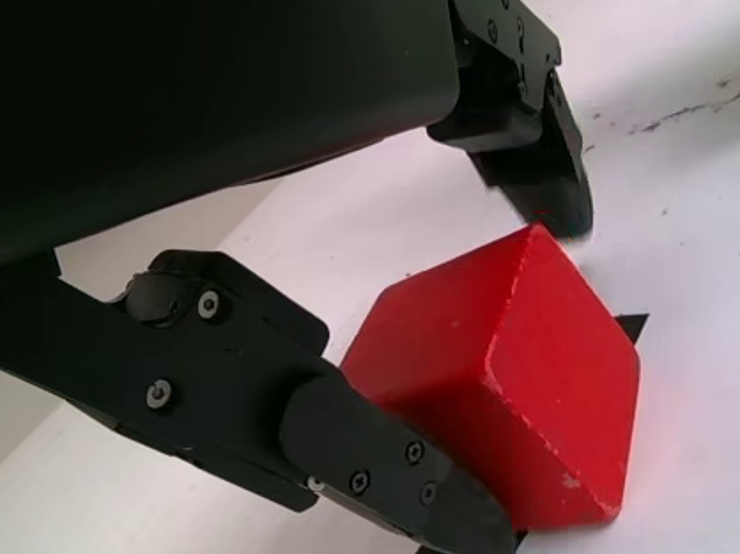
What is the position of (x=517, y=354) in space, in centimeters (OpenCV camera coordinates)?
(2.6, 1.3, 11.9)

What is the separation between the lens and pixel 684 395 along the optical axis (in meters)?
0.143

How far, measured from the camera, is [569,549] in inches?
5.29

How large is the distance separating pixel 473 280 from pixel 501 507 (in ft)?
0.142

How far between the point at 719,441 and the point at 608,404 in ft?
0.070

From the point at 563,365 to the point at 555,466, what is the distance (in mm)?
19

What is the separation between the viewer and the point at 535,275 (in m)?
0.130

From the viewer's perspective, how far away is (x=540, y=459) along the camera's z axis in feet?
0.398

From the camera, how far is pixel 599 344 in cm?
14.1

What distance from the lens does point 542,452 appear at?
0.120 meters

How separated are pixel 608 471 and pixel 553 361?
0.025 metres

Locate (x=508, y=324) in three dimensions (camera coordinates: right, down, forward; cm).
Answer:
(2.4, 0.8, 12.0)

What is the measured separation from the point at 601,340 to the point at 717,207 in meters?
0.068

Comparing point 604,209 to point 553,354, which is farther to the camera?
point 604,209

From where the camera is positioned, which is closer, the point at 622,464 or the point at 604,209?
the point at 622,464

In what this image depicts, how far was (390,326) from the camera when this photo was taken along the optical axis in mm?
143

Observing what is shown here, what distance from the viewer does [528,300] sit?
12.6cm

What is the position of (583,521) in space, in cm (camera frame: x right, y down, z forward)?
(4.1, 4.6, 13.1)

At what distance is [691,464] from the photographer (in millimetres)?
130

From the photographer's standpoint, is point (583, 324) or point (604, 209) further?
point (604, 209)

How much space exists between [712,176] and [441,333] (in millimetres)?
116
